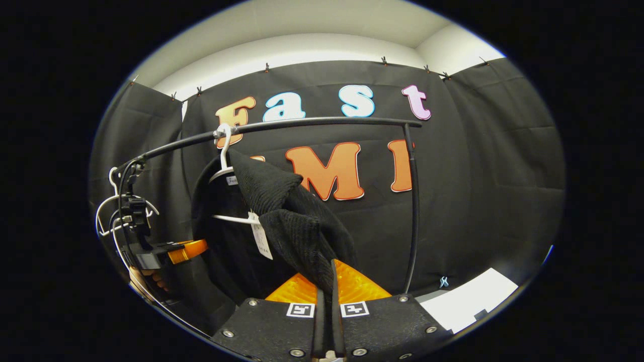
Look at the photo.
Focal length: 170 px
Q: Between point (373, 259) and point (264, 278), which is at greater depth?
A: point (373, 259)
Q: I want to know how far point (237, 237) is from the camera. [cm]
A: around 28.1 cm
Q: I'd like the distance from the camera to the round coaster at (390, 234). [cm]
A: not in the image
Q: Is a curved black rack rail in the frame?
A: yes
